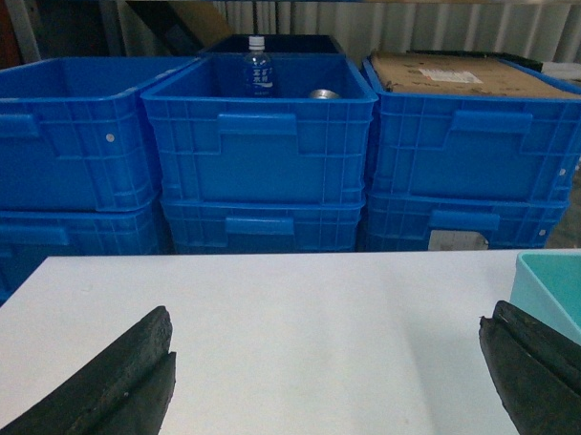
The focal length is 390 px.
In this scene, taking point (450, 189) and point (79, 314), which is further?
point (450, 189)

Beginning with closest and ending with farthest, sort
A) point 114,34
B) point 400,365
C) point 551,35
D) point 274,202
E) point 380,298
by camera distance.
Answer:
point 400,365 < point 380,298 < point 274,202 < point 114,34 < point 551,35

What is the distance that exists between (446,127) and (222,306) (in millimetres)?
396

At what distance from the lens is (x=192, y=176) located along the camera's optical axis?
22.27 inches

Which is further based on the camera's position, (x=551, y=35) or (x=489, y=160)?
(x=551, y=35)

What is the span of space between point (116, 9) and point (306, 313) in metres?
1.045

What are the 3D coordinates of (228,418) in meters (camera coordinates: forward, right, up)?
(0.338, -0.055, -0.179)

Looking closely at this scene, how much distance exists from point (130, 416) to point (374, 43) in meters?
2.104

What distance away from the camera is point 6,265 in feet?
2.001

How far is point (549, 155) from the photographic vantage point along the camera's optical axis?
55.7 centimetres

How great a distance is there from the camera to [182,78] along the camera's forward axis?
25.38 inches

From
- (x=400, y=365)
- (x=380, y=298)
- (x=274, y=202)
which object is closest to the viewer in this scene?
(x=400, y=365)

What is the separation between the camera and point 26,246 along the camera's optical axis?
0.588 m

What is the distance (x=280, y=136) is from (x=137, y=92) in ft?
0.645

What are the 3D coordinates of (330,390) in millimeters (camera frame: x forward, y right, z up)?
(361, 38, -165)

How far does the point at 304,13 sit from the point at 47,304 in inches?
70.17

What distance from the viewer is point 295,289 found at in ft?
1.613

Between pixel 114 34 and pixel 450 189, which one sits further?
pixel 114 34

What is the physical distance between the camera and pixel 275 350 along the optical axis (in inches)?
15.97

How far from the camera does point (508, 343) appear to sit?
0.090m

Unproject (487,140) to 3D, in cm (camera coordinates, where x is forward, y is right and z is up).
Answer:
(55.3, 28.6, 11.1)

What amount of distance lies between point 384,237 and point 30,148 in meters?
0.532

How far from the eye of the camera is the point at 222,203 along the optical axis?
0.584 meters
